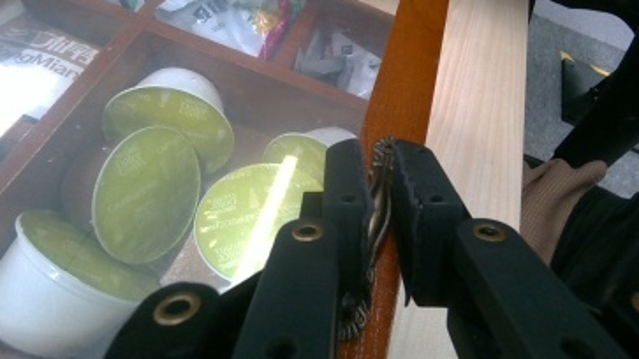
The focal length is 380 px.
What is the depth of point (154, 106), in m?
0.142
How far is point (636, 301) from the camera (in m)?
0.059
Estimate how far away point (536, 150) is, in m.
1.223
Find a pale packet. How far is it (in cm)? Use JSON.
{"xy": [30, 69], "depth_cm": 14.6}
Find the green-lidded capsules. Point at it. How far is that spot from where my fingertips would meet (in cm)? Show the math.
Where the fingertips would meet: pixel (372, 173), depth ≈ 11.4 cm
Green-lidded capsules: pixel (146, 192), depth ≈ 11.9 cm
Forward = object depth - fingertip depth = 11.9 - 11.4 = 0.5 cm
Right of the fingertips ≈ -7.0 cm
Down from the fingertips ≈ 0.7 cm
Total distance = √(forward² + right² + down²) = √(0.5² + (-7.0)² + 0.7²) = 7.1 cm
